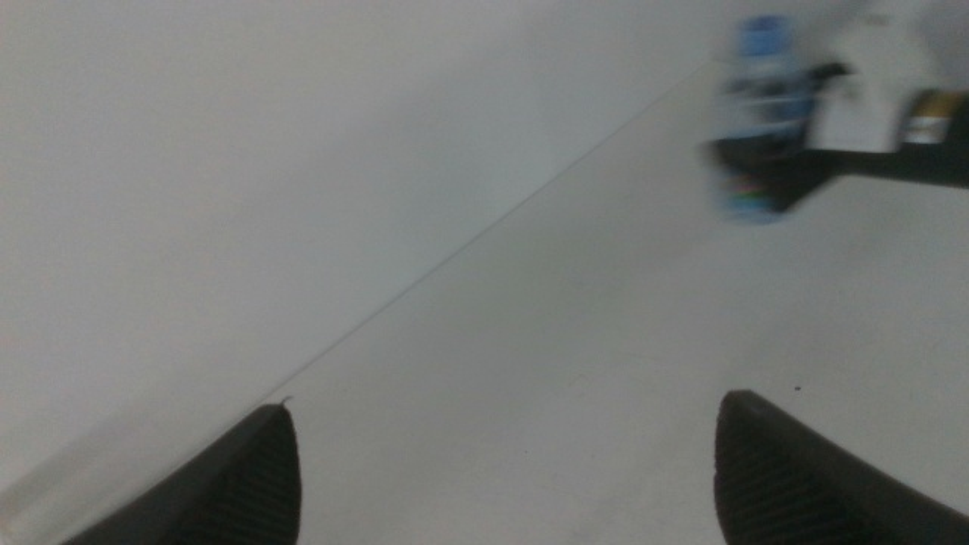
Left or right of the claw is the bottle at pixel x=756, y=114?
right

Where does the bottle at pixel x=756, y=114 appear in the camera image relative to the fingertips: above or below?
above

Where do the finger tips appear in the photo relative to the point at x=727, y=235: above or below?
below

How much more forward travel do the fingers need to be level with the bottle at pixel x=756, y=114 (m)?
approx. 0.385 meters

